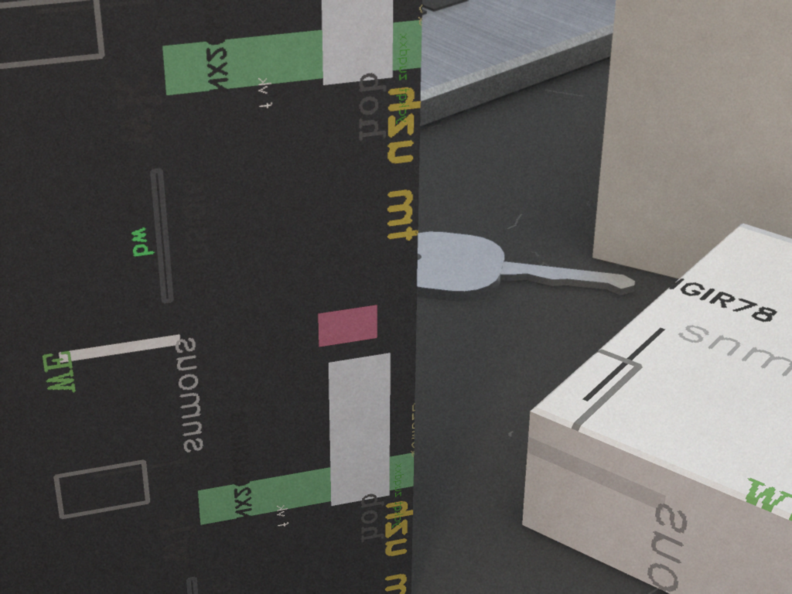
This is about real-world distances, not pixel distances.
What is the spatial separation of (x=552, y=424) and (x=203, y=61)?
0.103 meters

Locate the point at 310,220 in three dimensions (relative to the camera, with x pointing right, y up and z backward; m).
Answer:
(-0.013, 0.011, -0.220)

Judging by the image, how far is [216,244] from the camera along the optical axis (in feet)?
0.713

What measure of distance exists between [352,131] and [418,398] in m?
0.118

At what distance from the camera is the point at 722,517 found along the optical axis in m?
0.254

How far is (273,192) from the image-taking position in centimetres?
21.5

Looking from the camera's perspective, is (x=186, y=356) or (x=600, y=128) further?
(x=600, y=128)

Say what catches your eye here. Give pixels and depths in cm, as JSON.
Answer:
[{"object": "key", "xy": [486, 267], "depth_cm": 36.4}]

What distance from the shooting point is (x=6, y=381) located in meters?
0.219

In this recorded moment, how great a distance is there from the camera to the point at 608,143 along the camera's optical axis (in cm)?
35.5

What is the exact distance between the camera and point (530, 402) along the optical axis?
0.321 metres

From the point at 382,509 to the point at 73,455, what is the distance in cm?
5.5

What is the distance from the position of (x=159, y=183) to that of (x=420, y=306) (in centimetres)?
15.1

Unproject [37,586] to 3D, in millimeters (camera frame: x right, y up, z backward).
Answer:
(-58, -47, -240)

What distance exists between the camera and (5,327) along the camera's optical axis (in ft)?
0.703

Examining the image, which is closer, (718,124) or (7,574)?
(7,574)

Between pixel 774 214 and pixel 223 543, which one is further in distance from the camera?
pixel 774 214

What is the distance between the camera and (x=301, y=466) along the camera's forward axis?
0.243 metres
